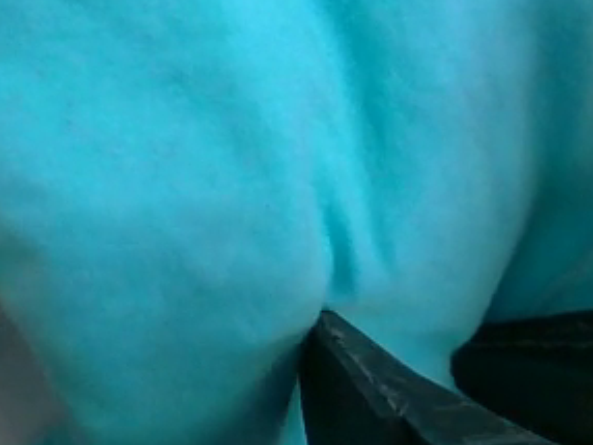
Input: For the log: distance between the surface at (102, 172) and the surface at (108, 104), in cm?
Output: 1.0 cm
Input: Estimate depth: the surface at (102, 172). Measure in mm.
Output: 112 mm
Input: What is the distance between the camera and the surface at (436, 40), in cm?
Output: 14.0 cm
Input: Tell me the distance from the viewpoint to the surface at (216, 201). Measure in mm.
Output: 120 mm
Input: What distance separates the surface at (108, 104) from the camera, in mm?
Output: 112 mm
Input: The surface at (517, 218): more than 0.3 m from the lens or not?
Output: No
